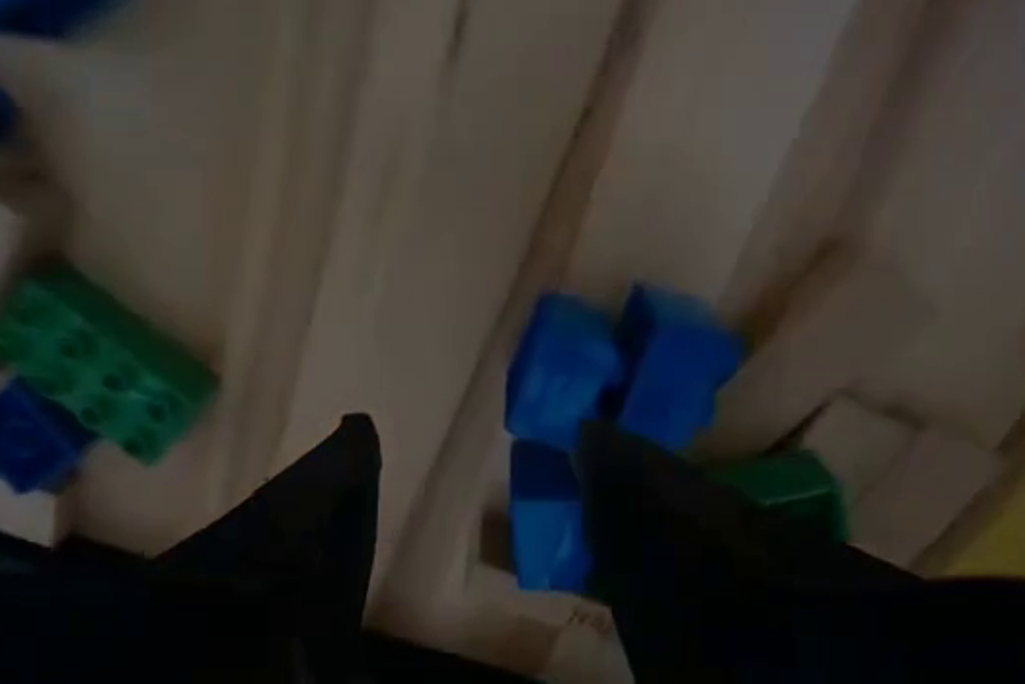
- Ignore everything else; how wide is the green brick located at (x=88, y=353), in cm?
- Around 3.6 cm, I'd say.
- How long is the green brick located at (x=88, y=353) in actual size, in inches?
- I'd say 2.6 in.
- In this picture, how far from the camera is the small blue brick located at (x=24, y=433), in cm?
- The camera is 20.6 cm from the small blue brick located at (x=24, y=433).
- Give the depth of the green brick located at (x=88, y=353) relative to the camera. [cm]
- 19.4 cm, roughly.
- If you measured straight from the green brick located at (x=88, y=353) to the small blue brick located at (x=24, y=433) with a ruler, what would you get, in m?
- It's about 0.040 m.
